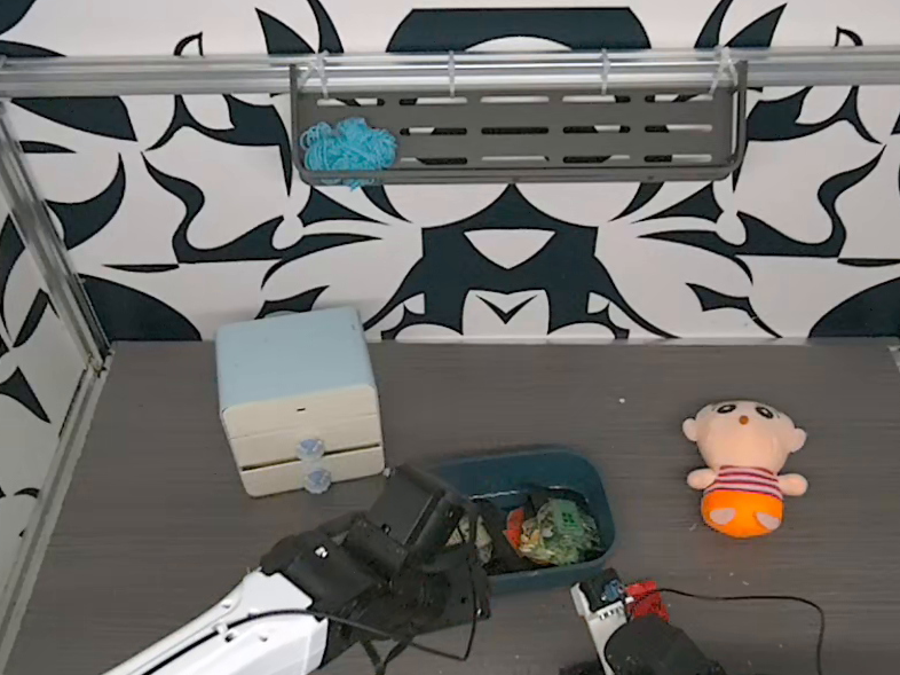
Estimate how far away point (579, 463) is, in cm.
102.0
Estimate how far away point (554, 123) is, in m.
0.948
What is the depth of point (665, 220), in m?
1.113
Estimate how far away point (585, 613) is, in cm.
79.1
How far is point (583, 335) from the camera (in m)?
1.257
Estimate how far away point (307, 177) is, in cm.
92.4
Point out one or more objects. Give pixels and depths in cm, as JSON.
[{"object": "small blue cream drawer cabinet", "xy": [295, 390], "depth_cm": 96.7}, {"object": "plush doll orange pants", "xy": [748, 445], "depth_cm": 102.3}, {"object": "blue crumpled item on shelf", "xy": [349, 147], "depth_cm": 92.0}]
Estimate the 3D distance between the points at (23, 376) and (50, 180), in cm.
24.4
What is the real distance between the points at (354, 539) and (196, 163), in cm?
60.9
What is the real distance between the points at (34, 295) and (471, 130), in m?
0.612
